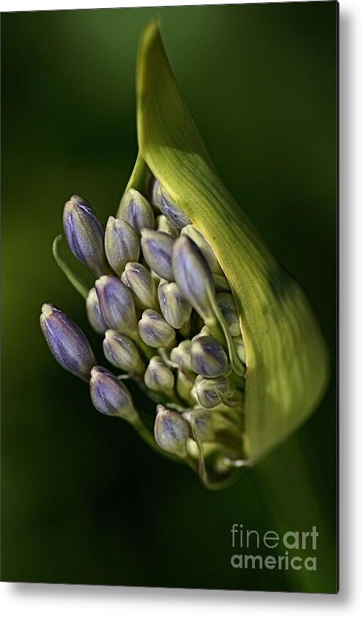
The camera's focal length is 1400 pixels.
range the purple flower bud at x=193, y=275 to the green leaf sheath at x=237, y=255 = 9 mm
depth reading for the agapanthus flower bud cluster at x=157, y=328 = 221 mm
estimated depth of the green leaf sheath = 222 mm
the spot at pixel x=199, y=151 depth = 226 mm
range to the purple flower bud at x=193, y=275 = 218 mm
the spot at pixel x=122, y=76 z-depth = 232 mm
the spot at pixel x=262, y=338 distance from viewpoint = 221 mm
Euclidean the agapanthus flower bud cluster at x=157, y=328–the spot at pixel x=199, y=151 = 30 mm
